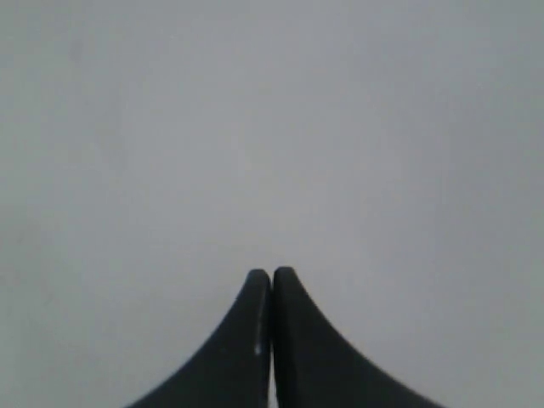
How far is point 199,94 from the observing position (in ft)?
1.065

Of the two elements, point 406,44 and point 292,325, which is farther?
point 406,44

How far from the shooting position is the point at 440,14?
36.2 cm

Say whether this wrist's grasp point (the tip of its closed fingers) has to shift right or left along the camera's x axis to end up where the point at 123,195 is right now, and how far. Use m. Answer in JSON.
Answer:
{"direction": "left", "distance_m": 0.105}

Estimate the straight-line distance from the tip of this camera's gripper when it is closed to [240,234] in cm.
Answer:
18.8

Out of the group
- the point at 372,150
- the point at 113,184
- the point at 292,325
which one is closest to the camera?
the point at 292,325

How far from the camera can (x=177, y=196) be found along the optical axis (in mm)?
307

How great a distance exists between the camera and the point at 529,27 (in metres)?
0.366

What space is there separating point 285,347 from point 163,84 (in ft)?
0.917

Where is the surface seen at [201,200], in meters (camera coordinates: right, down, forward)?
(-0.051, 0.010, 0.308)

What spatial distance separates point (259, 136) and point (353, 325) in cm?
15.6

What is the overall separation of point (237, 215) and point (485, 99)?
0.739 ft

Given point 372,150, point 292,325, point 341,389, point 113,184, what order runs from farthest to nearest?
1. point 372,150
2. point 113,184
3. point 292,325
4. point 341,389

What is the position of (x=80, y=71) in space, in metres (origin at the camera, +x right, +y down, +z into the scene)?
(-0.143, -0.087, 0.318)

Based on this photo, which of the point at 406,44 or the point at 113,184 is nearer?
the point at 113,184

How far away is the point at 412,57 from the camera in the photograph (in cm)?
34.9

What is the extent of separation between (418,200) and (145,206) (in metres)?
0.207

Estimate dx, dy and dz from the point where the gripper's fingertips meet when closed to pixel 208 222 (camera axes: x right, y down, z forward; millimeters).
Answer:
(-45, -6, 186)

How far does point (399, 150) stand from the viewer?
33.3cm

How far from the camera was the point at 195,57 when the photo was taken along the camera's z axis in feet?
1.087

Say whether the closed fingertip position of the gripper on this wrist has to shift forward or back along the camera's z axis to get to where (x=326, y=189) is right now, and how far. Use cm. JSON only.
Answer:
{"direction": "forward", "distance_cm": 20.0}

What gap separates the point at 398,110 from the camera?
1.112 ft

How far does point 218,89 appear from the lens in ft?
1.073

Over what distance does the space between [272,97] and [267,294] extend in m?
0.251

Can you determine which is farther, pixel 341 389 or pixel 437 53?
pixel 437 53

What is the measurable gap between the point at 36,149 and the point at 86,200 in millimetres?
52

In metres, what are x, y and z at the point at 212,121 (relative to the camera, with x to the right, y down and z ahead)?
(-0.045, -0.050, 0.321)
